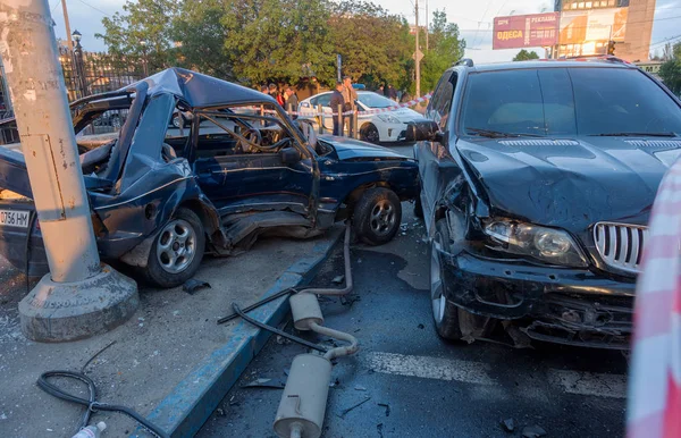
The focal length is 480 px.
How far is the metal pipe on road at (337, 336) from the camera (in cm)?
327.9
